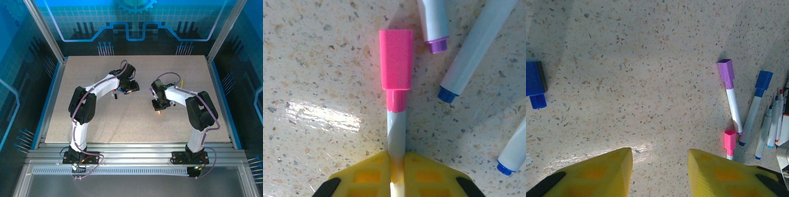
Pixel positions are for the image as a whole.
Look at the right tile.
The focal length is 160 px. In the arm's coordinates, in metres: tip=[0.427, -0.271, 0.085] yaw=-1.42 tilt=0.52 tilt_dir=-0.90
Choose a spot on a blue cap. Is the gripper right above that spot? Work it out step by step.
Blue cap: pixel (764, 80)
Going straight down, the gripper lands at: (627, 119)
Error right in the picture: about 0.180 m
Error up in the picture: about 0.031 m
Picture right, in the arm's axes = (cos(yaw), sin(yaw)) = (cos(-1.42), sin(-1.42)) = (0.150, -0.989)
Picture up, in the arm's axes = (-sin(yaw), cos(yaw)) = (0.989, 0.150)
Move = error right * picture right + error up * picture up = 0.180 * (0.150, -0.989) + 0.031 * (0.989, 0.150) = (0.058, -0.173) m
New position = tip + move = (0.427, -0.271) + (0.058, -0.173) = (0.485, -0.444) m
Distance to move = sqrt(0.058^2 + (-0.173)^2) = 0.182 m
Lined up (within 0.02 m)? 0.182 >= 0.02, so no
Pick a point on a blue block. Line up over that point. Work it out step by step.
Blue block: pixel (535, 82)
Going straight down, the gripper lands at: (627, 119)
Error right in the picture: about -0.066 m
Error up in the picture: about 0.040 m
Picture right, in the arm's axes = (cos(yaw), sin(yaw)) = (cos(-1.42), sin(-1.42)) = (0.150, -0.989)
Picture up, in the arm's axes = (-sin(yaw), cos(yaw)) = (0.989, 0.150)
Move = error right * picture right + error up * picture up = -0.066 * (0.150, -0.989) + 0.040 * (0.989, 0.150) = (0.030, 0.071) m
New position = tip + move = (0.427, -0.271) + (0.030, 0.071) = (0.457, -0.200) m
Distance to move = sqrt(0.030^2 + 0.071^2) = 0.077 m
Lined up before the move (within 0.02 m)? 0.077 >= 0.02, so no
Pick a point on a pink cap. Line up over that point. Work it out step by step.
Pink cap: pixel (730, 141)
Going straight down, the gripper lands at: (627, 119)
Error right in the picture: about 0.132 m
Error up in the picture: about -0.048 m
Picture right, in the arm's axes = (cos(yaw), sin(yaw)) = (cos(-1.42), sin(-1.42)) = (0.150, -0.989)
Picture up, in the arm's axes = (-sin(yaw), cos(yaw)) = (0.989, 0.150)
Move = error right * picture right + error up * picture up = 0.132 * (0.150, -0.989) + (-0.048) * (0.989, 0.150) = (-0.028, -0.138) m
New position = tip + move = (0.427, -0.271) + (-0.028, -0.138) = (0.399, -0.409) m
Distance to move = sqrt((-0.028)^2 + (-0.138)^2) = 0.141 m
Lined up before the move (within 0.02 m)? 0.141 >= 0.02, so no
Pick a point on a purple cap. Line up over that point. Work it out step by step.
Purple cap: pixel (726, 73)
Going straight down, the gripper lands at: (627, 119)
Error right in the picture: about 0.111 m
Error up in the picture: about 0.042 m
Picture right, in the arm's axes = (cos(yaw), sin(yaw)) = (cos(-1.42), sin(-1.42)) = (0.150, -0.989)
Picture up, in the arm's axes = (-sin(yaw), cos(yaw)) = (0.989, 0.150)
Move = error right * picture right + error up * picture up = 0.111 * (0.150, -0.989) + 0.042 * (0.989, 0.150) = (0.058, -0.103) m
New position = tip + move = (0.427, -0.271) + (0.058, -0.103) = (0.485, -0.374) m
Distance to move = sqrt(0.058^2 + (-0.103)^2) = 0.118 m
Lined up before the move (within 0.02 m)? 0.118 >= 0.02, so no
